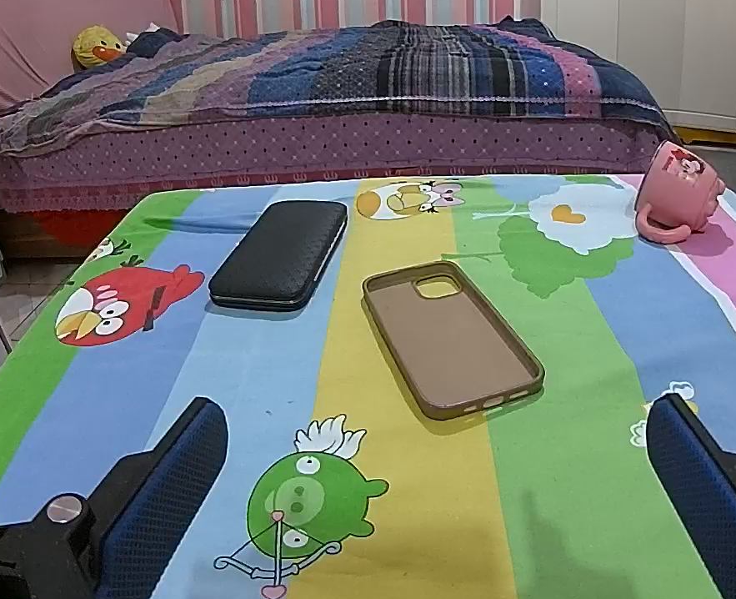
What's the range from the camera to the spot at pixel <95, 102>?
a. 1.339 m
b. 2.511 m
a.
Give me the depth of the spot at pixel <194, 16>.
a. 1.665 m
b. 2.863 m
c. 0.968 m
b.
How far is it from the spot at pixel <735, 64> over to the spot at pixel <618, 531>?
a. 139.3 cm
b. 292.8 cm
b.
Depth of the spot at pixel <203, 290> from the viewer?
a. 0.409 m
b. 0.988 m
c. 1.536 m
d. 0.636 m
a.
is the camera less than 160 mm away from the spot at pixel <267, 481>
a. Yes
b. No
b.
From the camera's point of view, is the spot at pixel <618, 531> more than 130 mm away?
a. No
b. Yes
b.
